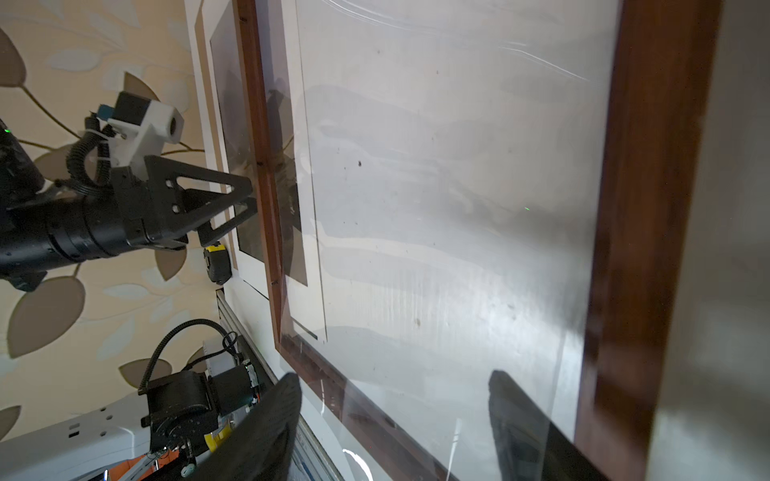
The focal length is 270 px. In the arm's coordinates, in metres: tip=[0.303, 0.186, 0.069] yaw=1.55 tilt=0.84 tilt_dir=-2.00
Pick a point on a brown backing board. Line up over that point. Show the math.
Brown backing board: pixel (667, 35)
Going straight down, the gripper lands at: (477, 325)
Error right in the picture ≈ 0.056 m
Error up in the picture ≈ 0.105 m
Picture right, in the arm's axes = (cos(yaw), sin(yaw)) = (cos(1.55), sin(1.55)) = (0.021, 1.000)
Picture up, in the arm's axes = (-sin(yaw), cos(yaw)) = (-1.000, 0.021)
Move = error right × picture right + error up × picture up = 0.056 × (0.021, 1.000) + 0.105 × (-1.000, 0.021) = (-0.104, 0.058) m
Target = tip + move = (0.303, 0.186) + (-0.104, 0.058) = (0.199, 0.244) m
Distance to move = √((-0.104)² + 0.058²) = 0.119 m
Lined up before moving (within 0.02 m)? 0.119 ≥ 0.02, so no
